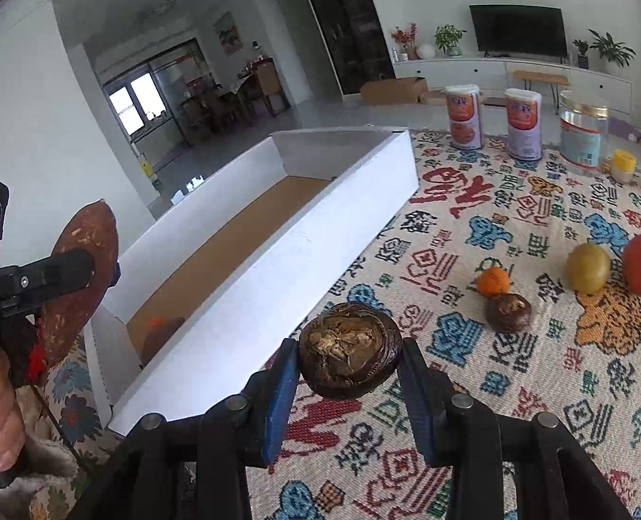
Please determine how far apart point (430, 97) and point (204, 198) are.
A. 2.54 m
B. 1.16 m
A
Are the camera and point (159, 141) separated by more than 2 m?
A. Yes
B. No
A
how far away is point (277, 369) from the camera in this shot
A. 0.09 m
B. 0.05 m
A
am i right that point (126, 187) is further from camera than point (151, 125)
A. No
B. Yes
A
